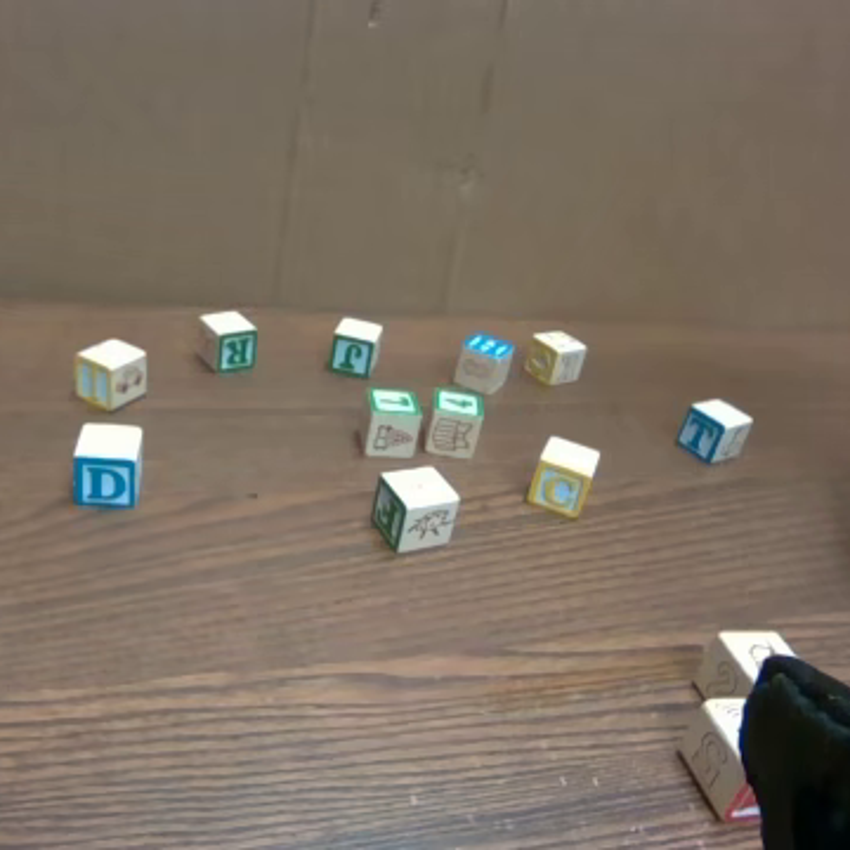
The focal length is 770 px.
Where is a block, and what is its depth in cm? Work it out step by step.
Pixel: (414, 518)
Endpoints: (415, 468), (415, 551)
Size in pixels = 551 - 468 = 83 px
Physical size ≈ 4.1 cm
Distance = focal length · physical size / size in pixels = 770 · 4.1 / 83 = 38.0 cm
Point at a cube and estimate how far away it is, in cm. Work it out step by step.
Pixel: (109, 364)
Endpoints: (76, 375), (145, 375)
Size in pixels = 145 - 76 = 69 px
Physical size ≈ 4.0 cm
Distance = focal length · physical size / size in pixels = 770 · 4.0 / 69 = 44.6 cm
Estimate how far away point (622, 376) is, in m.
0.61
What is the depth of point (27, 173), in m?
0.55
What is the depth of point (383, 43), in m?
0.56
